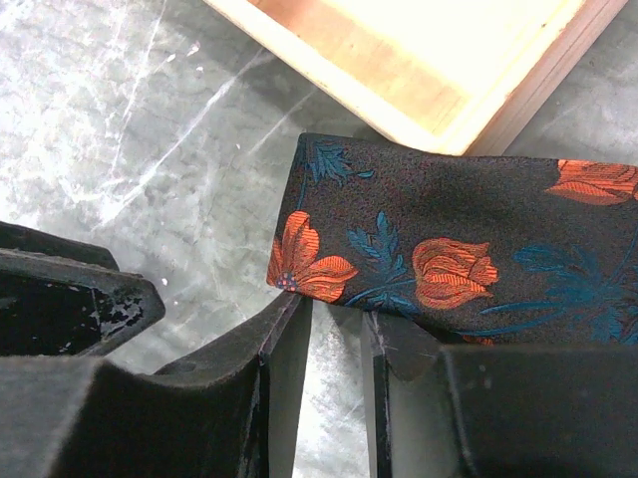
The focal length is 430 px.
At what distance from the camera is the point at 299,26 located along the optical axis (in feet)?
0.535

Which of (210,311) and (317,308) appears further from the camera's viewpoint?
(210,311)

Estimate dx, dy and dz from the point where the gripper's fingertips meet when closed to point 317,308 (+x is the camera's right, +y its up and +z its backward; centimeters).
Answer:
(-0.6, -0.8, -1.3)

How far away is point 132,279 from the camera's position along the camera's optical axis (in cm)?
12.4

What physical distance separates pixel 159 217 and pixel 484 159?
0.149 m

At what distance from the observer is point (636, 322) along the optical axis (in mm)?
90

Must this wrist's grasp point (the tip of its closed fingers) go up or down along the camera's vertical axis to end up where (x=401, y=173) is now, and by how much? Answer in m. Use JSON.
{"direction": "up", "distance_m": 0.033}

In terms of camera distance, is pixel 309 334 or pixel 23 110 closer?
pixel 309 334

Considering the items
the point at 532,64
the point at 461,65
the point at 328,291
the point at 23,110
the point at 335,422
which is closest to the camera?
the point at 532,64

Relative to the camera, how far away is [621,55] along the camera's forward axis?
12.1 cm

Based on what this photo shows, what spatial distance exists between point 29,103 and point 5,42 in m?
0.041

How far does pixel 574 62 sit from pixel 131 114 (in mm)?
182

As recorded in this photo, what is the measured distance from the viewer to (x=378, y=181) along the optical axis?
0.338ft

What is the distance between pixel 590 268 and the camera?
8.9 centimetres

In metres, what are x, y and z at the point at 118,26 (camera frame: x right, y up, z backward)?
(-0.095, 0.101, -0.210)

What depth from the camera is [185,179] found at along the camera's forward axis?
0.191 m

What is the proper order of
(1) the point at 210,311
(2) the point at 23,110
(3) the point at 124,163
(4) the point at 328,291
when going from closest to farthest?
(4) the point at 328,291, (1) the point at 210,311, (3) the point at 124,163, (2) the point at 23,110

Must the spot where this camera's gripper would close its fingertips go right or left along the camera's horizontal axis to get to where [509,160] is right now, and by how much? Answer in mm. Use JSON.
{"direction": "right", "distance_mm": 36}

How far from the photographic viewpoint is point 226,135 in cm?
18.1

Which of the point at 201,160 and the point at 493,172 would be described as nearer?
the point at 493,172

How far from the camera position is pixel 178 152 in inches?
7.57

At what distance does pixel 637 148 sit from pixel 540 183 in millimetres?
56

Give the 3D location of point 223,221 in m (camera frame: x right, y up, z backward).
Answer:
(-0.039, 0.007, -0.182)

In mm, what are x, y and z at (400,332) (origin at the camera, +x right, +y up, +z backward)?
(18, -20, -93)

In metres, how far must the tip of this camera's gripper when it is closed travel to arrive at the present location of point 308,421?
0.054

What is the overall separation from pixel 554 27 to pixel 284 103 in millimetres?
105
